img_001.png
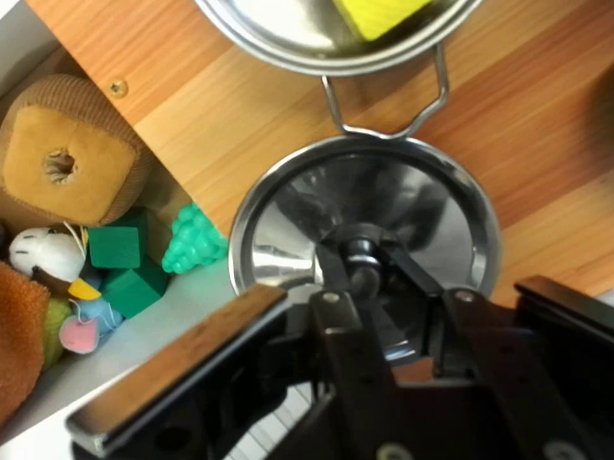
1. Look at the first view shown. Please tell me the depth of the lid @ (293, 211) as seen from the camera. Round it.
7 in
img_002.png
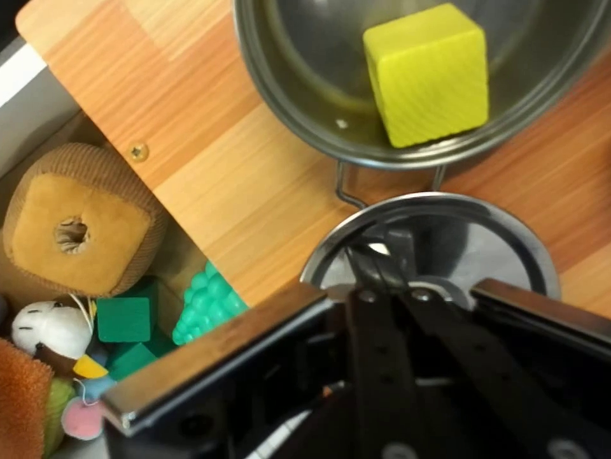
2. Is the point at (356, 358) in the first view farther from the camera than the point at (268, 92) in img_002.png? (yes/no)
no
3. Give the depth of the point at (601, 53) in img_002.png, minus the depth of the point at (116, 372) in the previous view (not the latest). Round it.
-3 in
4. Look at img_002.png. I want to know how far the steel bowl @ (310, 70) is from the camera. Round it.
6 in
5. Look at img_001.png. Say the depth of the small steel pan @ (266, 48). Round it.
6 in
